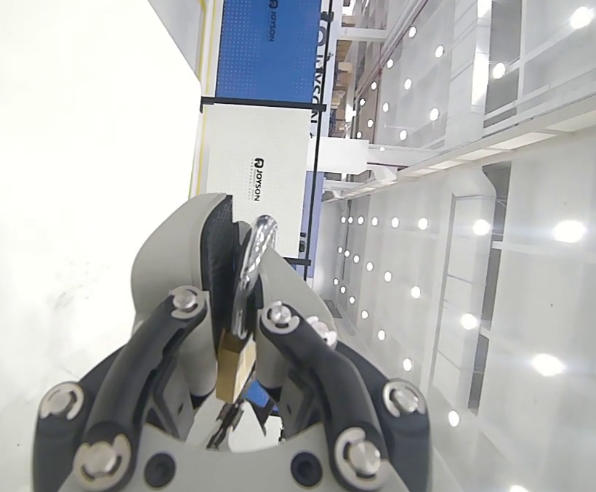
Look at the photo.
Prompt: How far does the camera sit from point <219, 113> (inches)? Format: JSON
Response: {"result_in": 120.3}

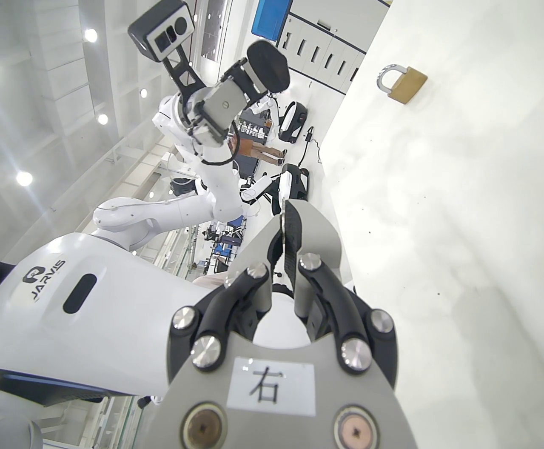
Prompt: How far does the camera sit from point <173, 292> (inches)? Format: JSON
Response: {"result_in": 17.2}

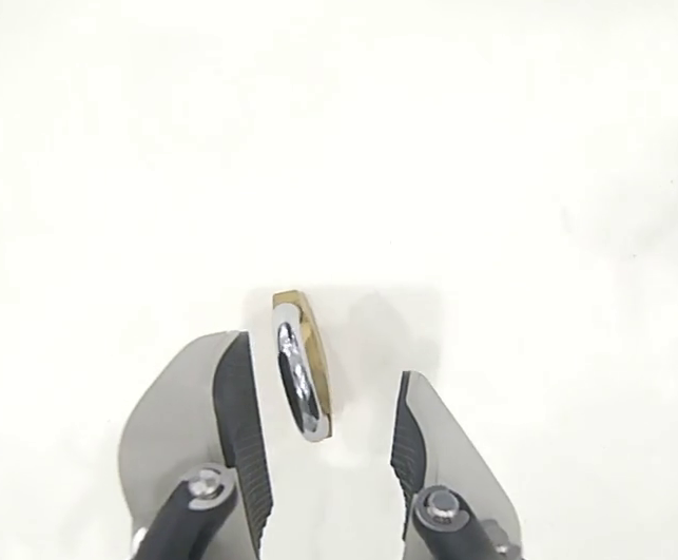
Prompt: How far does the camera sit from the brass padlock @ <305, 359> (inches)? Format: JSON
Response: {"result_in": 5.6}

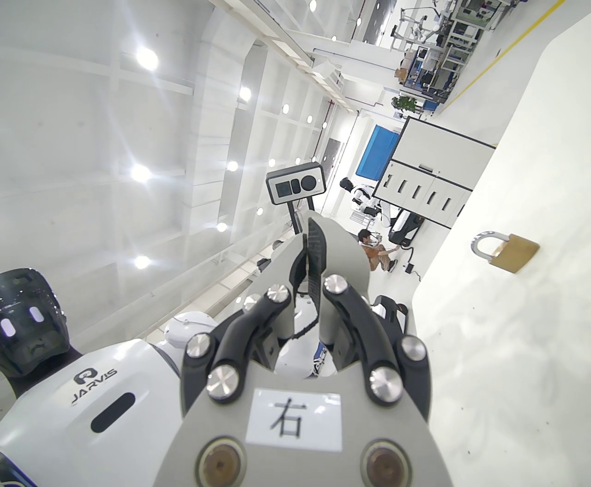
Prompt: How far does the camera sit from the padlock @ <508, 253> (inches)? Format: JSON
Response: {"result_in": 10.6}

